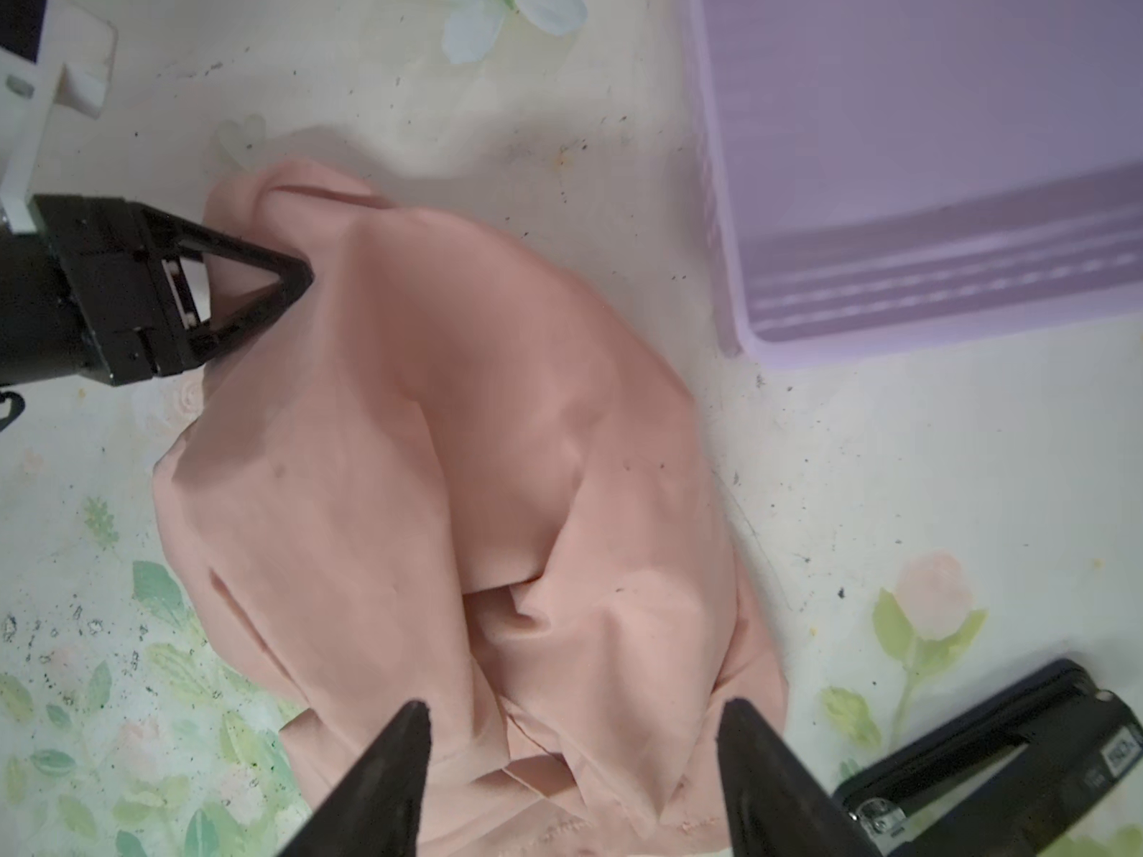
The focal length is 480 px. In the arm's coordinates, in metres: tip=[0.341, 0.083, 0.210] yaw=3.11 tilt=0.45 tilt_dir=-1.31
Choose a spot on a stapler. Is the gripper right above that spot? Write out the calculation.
Stapler: pixel (1003, 747)
Where the gripper would land: (607, 565)
Offset right in the picture ≈ 0.211 m
Offset up in the picture ≈ -0.107 m
Picture right, in the arm's axes = (cos(yaw), sin(yaw)) = (cos(3.11), sin(3.11)) = (-1.000, 0.032)
Picture up, in the arm's axes = (-sin(yaw), cos(yaw)) = (-0.032, -1.000)
Move = offset right · picture right + offset up · picture up = 0.211 · (-1.000, 0.032) + (-0.107) · (-0.032, -1.000) = (-0.208, 0.114) m
Goal = tip + move = (0.341, 0.083) + (-0.208, 0.114) = (0.133, 0.197) m
Length of the move = √((-0.208)² + 0.114²) = 0.237 m
Lined up (within 0.02 m)? 0.237 ≥ 0.02, so no
